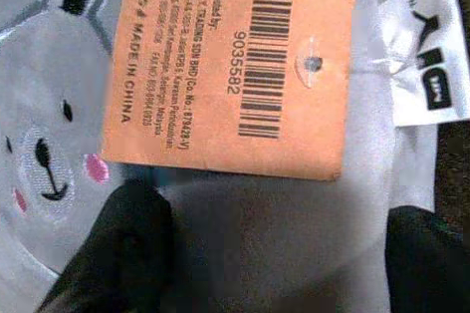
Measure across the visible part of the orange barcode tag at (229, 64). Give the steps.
Real span ≈ 4.9 cm
Opposite edges: (113, 56), (348, 74)
Span in the image = √((348 - 113)² + (74 - 56)²) = 236 px
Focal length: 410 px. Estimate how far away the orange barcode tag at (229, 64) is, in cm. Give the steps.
Depth = focal length · real span / span in the image = 410 · 4.9 / 236 = 8.5 cm
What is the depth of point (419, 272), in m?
0.077
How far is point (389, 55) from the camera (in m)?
0.084
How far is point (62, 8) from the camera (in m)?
0.101
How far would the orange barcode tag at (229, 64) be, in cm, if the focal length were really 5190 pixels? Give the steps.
Depth = focal length · real span / span in the image = 5190 · 4.9 / 236 = 107.8 cm
